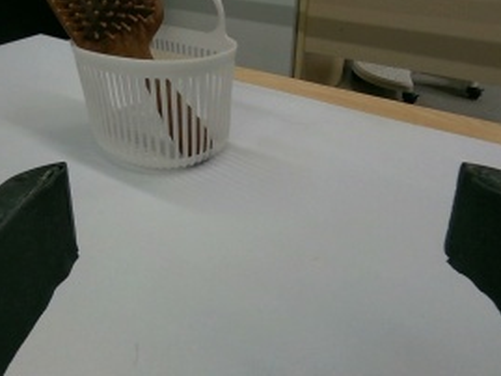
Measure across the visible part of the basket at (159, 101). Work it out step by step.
Physical span ≈ 12.3 cm
Edge pixels: (84, 91), (233, 56)
Span in the image = √((233 - 84)² + (91 - 56)²) = 153 px
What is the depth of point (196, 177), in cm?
32.6
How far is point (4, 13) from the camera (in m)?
1.034
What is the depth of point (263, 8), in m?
1.543
